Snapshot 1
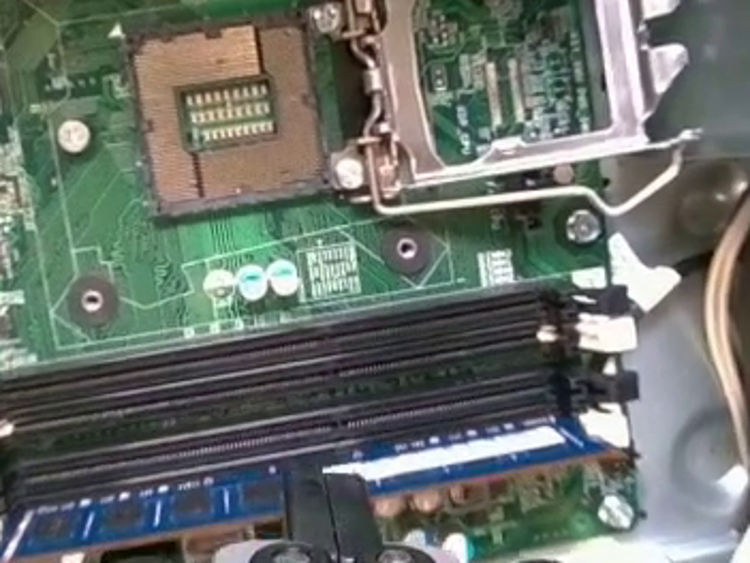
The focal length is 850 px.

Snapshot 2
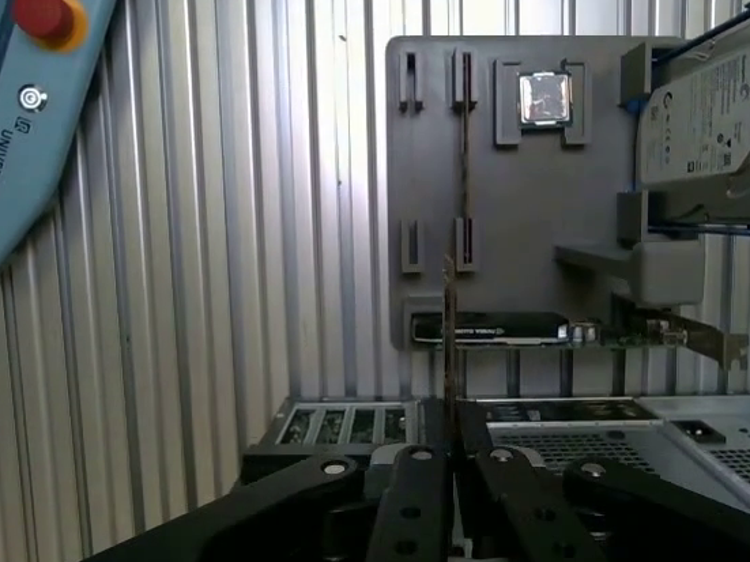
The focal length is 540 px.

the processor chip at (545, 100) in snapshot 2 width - 35 mm.
